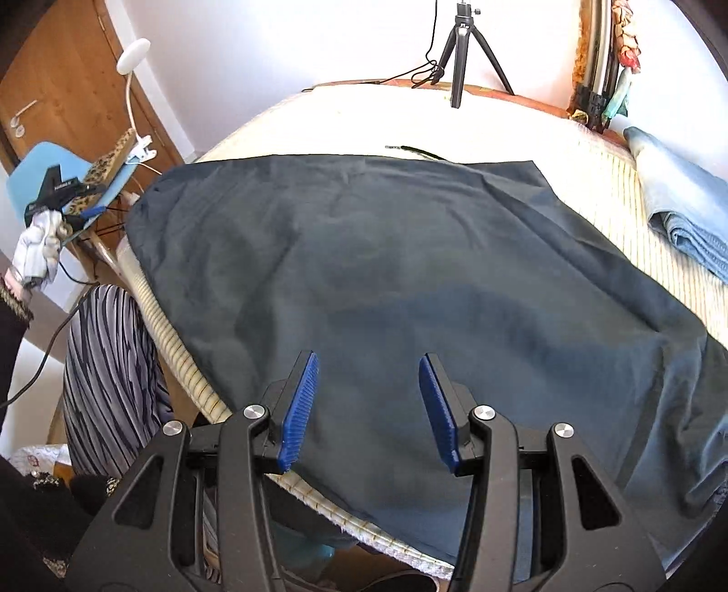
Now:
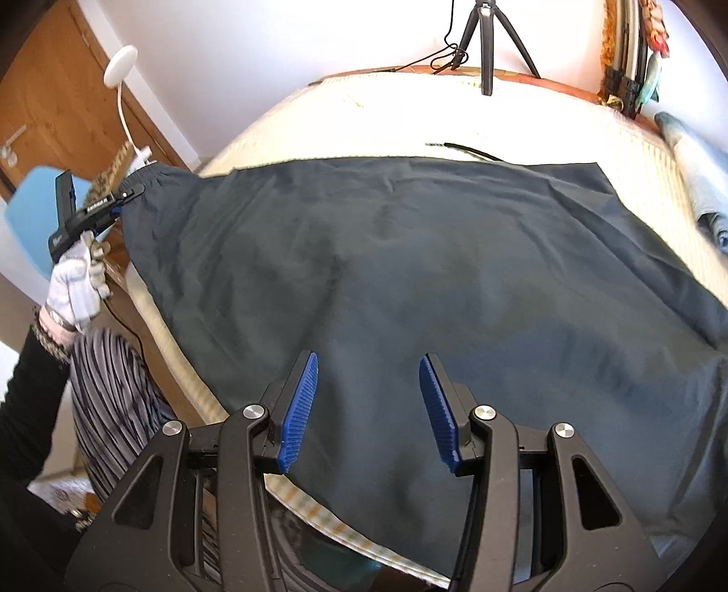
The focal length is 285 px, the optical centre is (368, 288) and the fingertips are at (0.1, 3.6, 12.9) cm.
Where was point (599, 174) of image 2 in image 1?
[534, 170]
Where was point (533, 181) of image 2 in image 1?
[469, 175]
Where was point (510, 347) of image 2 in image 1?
[427, 309]
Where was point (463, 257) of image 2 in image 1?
[397, 235]
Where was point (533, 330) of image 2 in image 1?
[449, 297]
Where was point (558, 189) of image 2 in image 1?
[490, 182]
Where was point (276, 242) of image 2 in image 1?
[249, 220]
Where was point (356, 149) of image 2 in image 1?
[326, 148]
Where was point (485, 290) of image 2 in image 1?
[411, 263]
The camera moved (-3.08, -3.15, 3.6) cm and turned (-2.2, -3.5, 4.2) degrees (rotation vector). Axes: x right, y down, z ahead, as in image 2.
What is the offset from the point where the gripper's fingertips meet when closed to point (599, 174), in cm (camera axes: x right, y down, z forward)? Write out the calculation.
Same point in image 1: (534, 170)
Lens distortion: too large to triangulate
Depth by eye ≈ 15.3 cm
Right of the camera ≈ 18.2 cm
Down from the camera ≈ -9.0 cm
Offset = (right, down, depth) − fingertips = (18.2, -9.0, 15.3) − (0.1, 3.6, 12.9) = (18.1, -12.6, 2.4) cm
If I closed now, would that point be between the fingertips? no
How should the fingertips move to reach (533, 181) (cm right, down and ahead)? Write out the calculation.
Same point in image 1: (469, 175)
Lens distortion: too large to triangulate
Depth by eye ≈ 17.8 cm
Right of the camera ≈ 12.6 cm
Down from the camera ≈ -8.2 cm
Offset = (right, down, depth) − fingertips = (12.6, -8.2, 17.8) − (0.1, 3.6, 12.9) = (12.5, -11.8, 4.9) cm
If I closed now, would that point be between the fingertips? no
